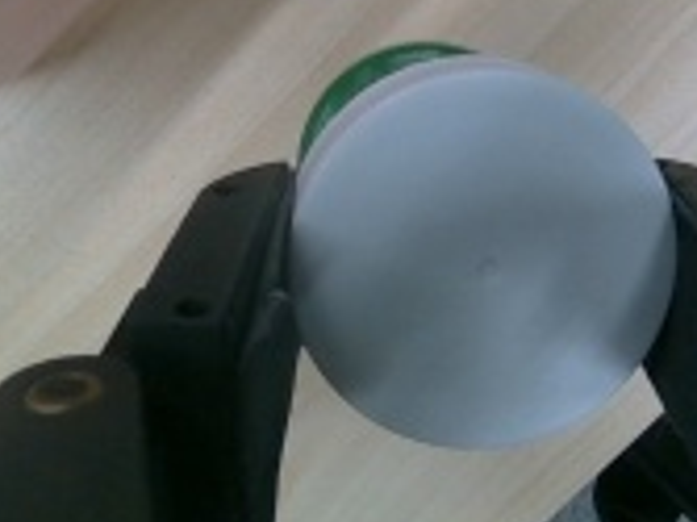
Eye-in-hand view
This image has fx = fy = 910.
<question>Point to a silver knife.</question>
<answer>not in the image</answer>
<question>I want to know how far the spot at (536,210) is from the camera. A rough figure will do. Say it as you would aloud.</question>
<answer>eight centimetres</answer>
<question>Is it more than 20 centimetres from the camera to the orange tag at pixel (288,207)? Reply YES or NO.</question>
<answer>no orange tag in this image</answer>
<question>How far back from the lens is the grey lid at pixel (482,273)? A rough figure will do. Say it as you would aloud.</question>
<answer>eight centimetres</answer>
